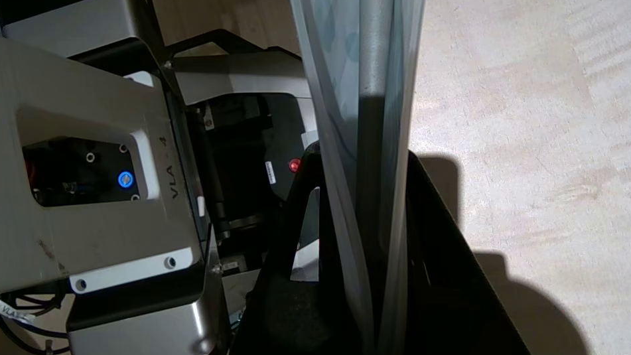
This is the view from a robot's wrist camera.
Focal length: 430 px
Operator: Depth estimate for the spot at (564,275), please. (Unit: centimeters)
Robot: It's 21.9 cm away.
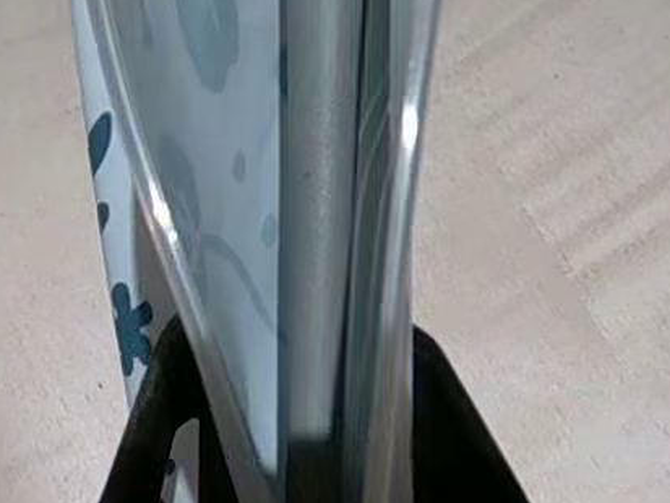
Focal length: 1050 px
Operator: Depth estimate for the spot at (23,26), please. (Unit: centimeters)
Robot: It's 20.3 cm away.
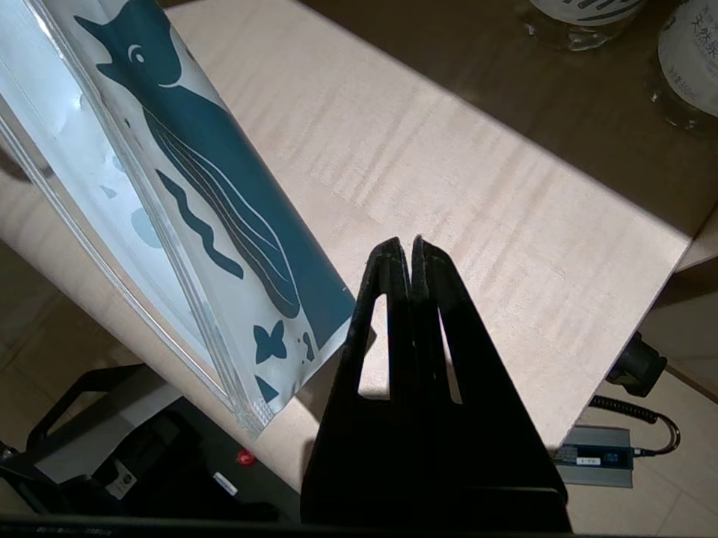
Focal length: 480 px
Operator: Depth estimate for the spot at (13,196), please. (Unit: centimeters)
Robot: It's 26.9 cm away.
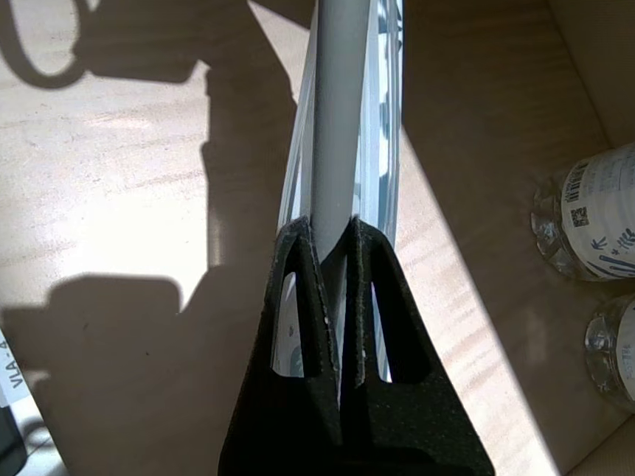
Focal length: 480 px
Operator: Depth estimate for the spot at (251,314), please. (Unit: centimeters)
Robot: It's 21.1 cm away.
